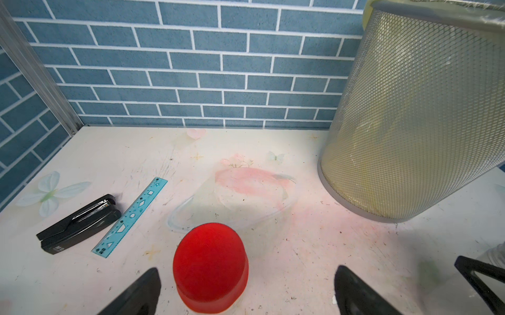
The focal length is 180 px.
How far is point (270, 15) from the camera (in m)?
0.367
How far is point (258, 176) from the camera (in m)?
0.399
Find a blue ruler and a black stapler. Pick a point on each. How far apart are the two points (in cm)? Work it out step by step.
Blue ruler: at (111, 240), depth ≈ 29.1 cm
Black stapler: at (97, 214), depth ≈ 29.1 cm
Difference across the image ≈ 4.5 cm
Depth difference = 29.1 - 29.1 = 0.0 cm
Total distance = √(difference across the image² + depth difference²) = √(4.5² + 0.0²) = 4.5 cm
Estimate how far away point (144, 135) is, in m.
0.474
